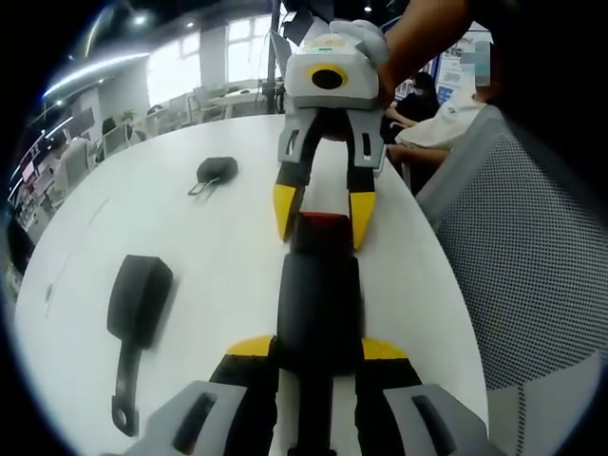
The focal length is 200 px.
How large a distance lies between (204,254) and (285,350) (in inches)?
4.88

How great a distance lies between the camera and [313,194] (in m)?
0.236

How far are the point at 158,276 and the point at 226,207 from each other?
115 millimetres

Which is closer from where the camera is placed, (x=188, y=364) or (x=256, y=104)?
(x=188, y=364)

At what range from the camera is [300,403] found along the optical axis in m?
0.086

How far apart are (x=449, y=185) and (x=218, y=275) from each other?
0.926 ft

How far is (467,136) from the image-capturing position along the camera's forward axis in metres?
0.170

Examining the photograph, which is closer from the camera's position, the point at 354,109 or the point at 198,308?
the point at 198,308

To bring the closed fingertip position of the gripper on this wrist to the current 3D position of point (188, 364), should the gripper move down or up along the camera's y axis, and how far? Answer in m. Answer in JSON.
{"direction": "down", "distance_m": 0.025}

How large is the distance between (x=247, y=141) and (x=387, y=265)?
372mm

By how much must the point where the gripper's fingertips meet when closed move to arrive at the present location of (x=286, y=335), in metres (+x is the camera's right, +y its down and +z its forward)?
(-0.018, -0.010, -0.018)

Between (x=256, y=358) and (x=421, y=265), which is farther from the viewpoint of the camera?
(x=421, y=265)

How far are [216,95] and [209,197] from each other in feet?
12.478

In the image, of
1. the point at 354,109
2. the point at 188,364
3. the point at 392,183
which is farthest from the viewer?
the point at 392,183

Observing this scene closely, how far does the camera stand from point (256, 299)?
0.143 metres

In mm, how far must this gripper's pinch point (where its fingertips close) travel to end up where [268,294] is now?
53

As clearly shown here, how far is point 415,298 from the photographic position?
0.484 ft

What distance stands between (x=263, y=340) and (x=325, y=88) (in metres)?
0.187

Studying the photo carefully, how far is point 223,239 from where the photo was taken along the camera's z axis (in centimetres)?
18.1

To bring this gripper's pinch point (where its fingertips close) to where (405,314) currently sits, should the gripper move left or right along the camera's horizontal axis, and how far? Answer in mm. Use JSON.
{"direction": "right", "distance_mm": 68}

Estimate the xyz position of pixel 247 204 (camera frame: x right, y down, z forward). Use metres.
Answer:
(-0.075, -0.045, 0.218)

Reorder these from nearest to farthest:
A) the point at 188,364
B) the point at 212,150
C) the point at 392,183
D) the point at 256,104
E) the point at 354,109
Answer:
1. the point at 188,364
2. the point at 354,109
3. the point at 392,183
4. the point at 212,150
5. the point at 256,104

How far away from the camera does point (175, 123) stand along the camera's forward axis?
261.8 cm

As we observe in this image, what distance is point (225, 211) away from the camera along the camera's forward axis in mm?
210

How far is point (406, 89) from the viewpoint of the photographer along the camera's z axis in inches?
70.56

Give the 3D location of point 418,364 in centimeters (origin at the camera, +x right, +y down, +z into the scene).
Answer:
(7.5, 8.6, 11.1)

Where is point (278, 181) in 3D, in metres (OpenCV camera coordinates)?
(-0.031, -0.056, 0.172)
